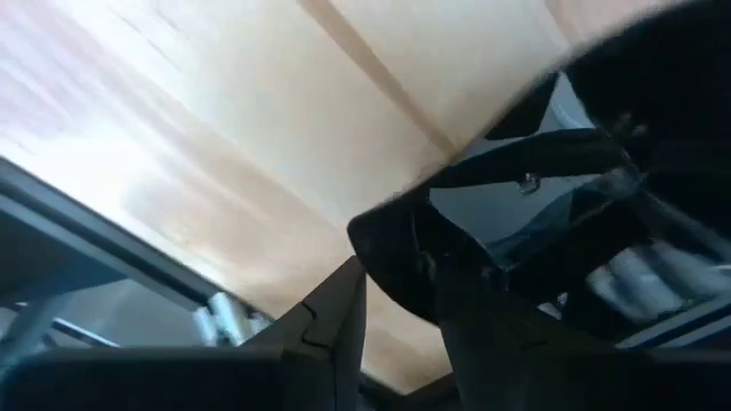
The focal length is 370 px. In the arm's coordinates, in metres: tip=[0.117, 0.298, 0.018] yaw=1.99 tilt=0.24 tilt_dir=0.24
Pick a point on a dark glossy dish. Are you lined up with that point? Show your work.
Dark glossy dish: pixel (400, 258)
Going straight down, the gripper lands at: (401, 236)
Offset right in the image ≈ -0.001 m
Offset up in the image ≈ -0.009 m
Image right, in the arm's axes = (cos(yaw), sin(yaw)) = (cos(1.99), sin(1.99)) = (-0.407, 0.913)
Image up, in the arm's axes = (-sin(yaw), cos(yaw)) = (-0.913, -0.407)
Move = offset right × image right + offset up × image up = -0.001 × (-0.407, 0.913) + (-0.009) × (-0.913, -0.407) = (0.009, 0.003) m
Target = tip + move = (0.117, 0.298) + (0.009, 0.003) = (0.126, 0.301) m
Length of the move = √(0.009² + 0.003²) = 0.009 m
Lined up (within 0.02 m)? 0.009 < 0.02, so yes
